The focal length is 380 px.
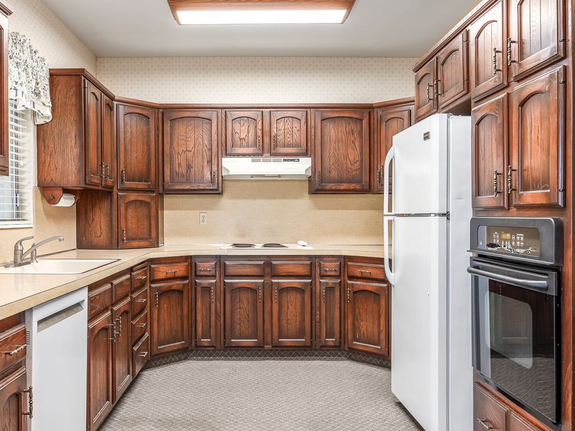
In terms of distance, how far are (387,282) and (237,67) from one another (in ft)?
8.45

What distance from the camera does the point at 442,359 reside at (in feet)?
6.41

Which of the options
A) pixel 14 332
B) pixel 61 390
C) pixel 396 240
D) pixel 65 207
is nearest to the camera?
pixel 14 332

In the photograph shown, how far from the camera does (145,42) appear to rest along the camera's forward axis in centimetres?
352

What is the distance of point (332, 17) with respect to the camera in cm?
289

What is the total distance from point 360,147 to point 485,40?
181 cm

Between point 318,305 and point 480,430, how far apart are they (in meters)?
1.67

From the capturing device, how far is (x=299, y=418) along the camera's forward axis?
7.74 ft

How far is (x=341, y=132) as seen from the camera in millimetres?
3605

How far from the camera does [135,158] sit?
3.39 meters

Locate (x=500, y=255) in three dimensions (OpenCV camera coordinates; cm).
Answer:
(91, 17, 164)

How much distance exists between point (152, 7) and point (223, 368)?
9.62ft

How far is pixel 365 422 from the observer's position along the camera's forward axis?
2315 mm

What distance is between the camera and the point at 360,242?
13.0 feet

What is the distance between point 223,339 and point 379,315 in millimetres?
1358

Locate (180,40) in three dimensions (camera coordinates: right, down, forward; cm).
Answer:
(-98, -161, 347)

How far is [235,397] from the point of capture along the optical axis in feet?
8.63

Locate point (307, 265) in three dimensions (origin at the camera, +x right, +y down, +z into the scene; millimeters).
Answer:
(173, 447, 3348)

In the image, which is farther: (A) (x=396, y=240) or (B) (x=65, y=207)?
(B) (x=65, y=207)

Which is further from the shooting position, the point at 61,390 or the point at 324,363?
the point at 324,363

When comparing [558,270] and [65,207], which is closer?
[558,270]

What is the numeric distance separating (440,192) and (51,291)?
6.09 feet

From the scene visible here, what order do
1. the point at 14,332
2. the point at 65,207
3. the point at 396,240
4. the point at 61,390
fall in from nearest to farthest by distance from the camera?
1. the point at 14,332
2. the point at 61,390
3. the point at 396,240
4. the point at 65,207
